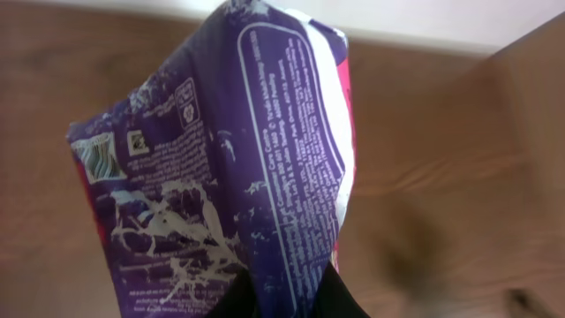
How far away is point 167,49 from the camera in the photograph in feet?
1.48

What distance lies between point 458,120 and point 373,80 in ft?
0.81

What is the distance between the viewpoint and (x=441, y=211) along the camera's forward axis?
0.58 m

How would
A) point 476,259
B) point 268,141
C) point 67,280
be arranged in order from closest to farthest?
point 268,141 < point 67,280 < point 476,259

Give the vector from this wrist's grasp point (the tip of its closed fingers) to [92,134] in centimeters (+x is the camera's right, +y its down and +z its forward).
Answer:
(-8.7, -4.5, 3.4)

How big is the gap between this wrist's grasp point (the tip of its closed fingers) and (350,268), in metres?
0.42

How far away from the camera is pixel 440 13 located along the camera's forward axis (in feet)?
1.98

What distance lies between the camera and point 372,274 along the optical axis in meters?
0.49

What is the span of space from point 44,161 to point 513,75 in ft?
3.51

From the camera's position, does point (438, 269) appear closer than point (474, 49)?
Yes

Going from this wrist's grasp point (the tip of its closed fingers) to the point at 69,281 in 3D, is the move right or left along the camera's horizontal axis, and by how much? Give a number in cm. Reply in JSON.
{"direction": "left", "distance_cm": 25.3}

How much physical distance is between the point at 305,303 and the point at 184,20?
51.8cm

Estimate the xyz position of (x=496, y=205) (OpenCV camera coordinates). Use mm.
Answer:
(488, 105, 653)

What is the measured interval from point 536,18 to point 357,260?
0.74m

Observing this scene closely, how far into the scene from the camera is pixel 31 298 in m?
0.32

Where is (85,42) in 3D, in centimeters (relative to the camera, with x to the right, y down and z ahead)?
(-28.6, -16.7, 40.6)

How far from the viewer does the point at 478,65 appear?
30.27 inches

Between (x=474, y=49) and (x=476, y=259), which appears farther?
(x=474, y=49)

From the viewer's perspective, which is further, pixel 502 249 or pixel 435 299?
pixel 502 249

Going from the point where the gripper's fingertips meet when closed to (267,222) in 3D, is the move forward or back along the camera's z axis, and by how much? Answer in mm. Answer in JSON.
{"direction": "back", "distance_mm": 34}

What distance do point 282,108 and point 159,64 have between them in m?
0.44

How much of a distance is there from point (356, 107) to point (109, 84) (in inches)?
16.68

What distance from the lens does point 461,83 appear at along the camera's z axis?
0.72 meters

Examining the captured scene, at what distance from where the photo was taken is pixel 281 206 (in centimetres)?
6.1

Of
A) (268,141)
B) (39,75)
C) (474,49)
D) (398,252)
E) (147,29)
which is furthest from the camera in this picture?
(474,49)

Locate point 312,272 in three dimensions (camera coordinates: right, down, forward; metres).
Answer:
(0.006, 0.024, 0.062)

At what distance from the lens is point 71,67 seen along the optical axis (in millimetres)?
391
